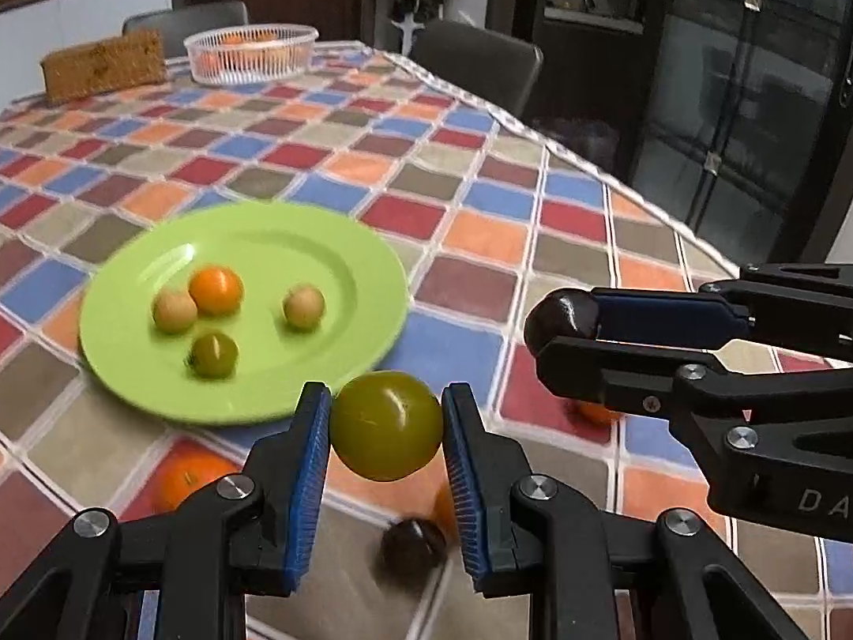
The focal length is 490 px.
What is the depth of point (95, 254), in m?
0.363
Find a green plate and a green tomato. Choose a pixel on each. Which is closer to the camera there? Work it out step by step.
Green plate: pixel (344, 258), depth ≈ 35.3 cm
Green tomato: pixel (388, 426), depth ≈ 11.0 cm
Compare the depths: 11.0 < 35.3
Closer to the camera: green tomato
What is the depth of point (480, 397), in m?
0.270
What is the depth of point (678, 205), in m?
1.331
